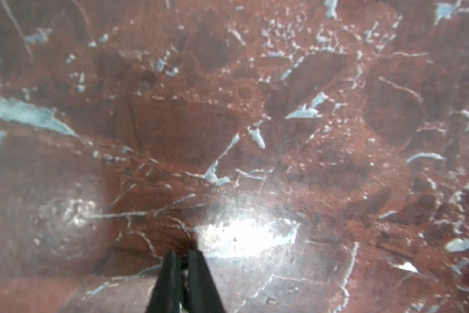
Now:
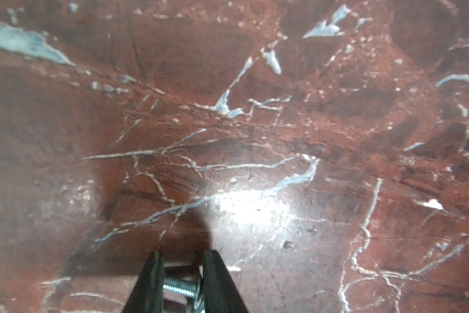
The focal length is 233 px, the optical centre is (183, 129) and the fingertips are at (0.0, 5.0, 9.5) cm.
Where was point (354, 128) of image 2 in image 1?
[332, 197]
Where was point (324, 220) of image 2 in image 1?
[304, 279]
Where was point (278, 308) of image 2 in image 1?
out of view
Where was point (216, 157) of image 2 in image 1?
[203, 220]
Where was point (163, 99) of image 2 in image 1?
[157, 167]
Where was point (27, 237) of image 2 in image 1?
[22, 288]
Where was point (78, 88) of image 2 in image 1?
[80, 156]
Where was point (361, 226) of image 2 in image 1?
[340, 286]
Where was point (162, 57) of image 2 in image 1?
[158, 132]
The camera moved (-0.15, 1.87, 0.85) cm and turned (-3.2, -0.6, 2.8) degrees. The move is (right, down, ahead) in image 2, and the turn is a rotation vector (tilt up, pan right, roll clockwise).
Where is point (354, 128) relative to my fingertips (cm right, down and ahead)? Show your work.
In image 1: (332, 197)
Lens distortion: small, but non-square pixels can throw off triangulation
Depth ≈ 9.1 cm
Right of the camera = (x - centre x) × depth / focal length = (354 - 183) × 9.1 / 233 = 6.7 cm
Down from the camera = (y - centre y) × depth / focal length = (128 - 129) × 9.1 / 233 = 0.0 cm
Offset = (right, down, depth) - fingertips = (6.7, 0.0, 9.1) - (0.0, 5.0, 9.5) = (6.7, -5.0, -0.4) cm
Would the fingertips close on that exact spot? no
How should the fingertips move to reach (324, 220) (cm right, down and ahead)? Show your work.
In image 1: (304, 279)
Lens distortion: small, but non-square pixels can throw off triangulation
Depth ≈ 10.1 cm
Right of the camera ≈ 6.1 cm
Down from the camera ≈ 3.7 cm
Offset = (right, down, depth) - fingertips = (6.1, 3.7, 10.1) - (0.0, 5.0, 9.5) = (6.1, -1.3, 0.6) cm
Would the fingertips close on that exact spot? no
